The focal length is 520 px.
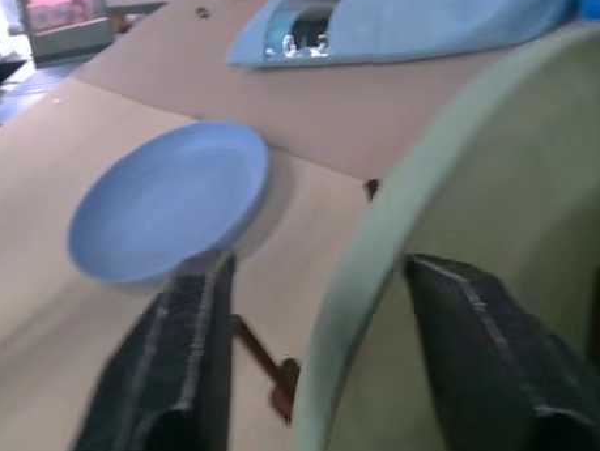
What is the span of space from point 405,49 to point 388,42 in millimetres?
20

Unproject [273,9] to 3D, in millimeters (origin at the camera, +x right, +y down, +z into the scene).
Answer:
(-29, -240, 562)

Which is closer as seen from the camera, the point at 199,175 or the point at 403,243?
the point at 403,243

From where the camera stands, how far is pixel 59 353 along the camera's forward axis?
0.389 metres

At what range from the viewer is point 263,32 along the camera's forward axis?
0.560m

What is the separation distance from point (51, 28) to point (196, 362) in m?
1.274

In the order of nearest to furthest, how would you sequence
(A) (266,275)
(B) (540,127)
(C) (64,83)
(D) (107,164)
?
(B) (540,127)
(A) (266,275)
(D) (107,164)
(C) (64,83)

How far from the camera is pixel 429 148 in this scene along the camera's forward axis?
10.0 centimetres

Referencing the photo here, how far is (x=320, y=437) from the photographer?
0.315 feet

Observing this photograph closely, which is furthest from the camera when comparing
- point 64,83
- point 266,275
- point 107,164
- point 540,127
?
point 64,83

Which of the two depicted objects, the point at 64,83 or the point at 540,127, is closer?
the point at 540,127

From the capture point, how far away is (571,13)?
1.458 feet

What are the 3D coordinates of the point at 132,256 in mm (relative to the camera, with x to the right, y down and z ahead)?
(-140, 26, 425)

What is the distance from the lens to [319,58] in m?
0.537

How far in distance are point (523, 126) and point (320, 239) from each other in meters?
0.267

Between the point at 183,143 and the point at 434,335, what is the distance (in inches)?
18.29

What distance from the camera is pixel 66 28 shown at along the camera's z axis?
1.100 m

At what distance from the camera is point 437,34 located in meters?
0.486

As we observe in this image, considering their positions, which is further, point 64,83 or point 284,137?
point 64,83

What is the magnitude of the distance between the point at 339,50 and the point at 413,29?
76 millimetres

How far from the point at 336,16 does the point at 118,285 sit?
1.118 ft

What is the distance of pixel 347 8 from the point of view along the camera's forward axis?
522 mm

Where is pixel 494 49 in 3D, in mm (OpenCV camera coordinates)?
(180, -164, 476)
